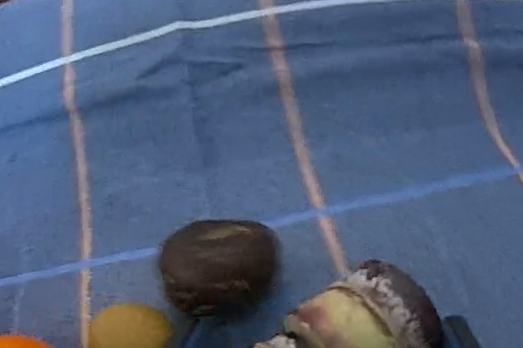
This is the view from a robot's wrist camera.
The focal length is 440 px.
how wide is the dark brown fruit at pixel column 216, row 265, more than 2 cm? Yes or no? Yes.
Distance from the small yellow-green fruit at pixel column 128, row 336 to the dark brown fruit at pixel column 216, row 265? Approximately 3.1 cm.
